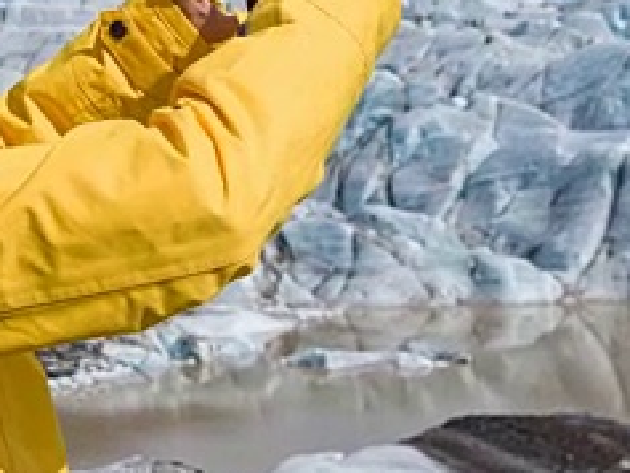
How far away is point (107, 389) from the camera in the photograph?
10615 mm

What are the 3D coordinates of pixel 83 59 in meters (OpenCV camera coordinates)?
(-0.22, -0.17, 1.67)

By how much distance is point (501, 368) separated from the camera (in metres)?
11.1

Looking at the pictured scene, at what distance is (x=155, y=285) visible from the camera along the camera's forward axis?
109cm

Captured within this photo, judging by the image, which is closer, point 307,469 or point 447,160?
point 307,469

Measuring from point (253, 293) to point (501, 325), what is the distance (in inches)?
75.3

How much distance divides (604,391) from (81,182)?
9.54 metres

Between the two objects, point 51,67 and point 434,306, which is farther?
point 434,306

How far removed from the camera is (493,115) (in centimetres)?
1473

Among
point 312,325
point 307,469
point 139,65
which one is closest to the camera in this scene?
point 139,65

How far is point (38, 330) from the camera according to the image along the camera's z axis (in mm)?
1102

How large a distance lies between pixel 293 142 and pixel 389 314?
11787mm

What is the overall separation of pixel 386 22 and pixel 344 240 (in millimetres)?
12224

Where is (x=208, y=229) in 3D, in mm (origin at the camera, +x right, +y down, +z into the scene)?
(-66, -4, 1084)

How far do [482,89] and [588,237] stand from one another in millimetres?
3030

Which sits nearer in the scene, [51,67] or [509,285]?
[51,67]

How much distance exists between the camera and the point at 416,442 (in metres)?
7.13

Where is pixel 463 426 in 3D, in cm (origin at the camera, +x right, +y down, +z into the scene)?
(61, 78, 734)

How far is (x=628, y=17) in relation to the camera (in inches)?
702

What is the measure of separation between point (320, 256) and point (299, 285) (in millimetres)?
337

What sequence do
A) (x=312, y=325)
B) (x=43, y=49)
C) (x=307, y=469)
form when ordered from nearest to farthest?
(x=307, y=469) → (x=312, y=325) → (x=43, y=49)

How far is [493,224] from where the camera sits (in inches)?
550

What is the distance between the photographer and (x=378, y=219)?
45.2ft
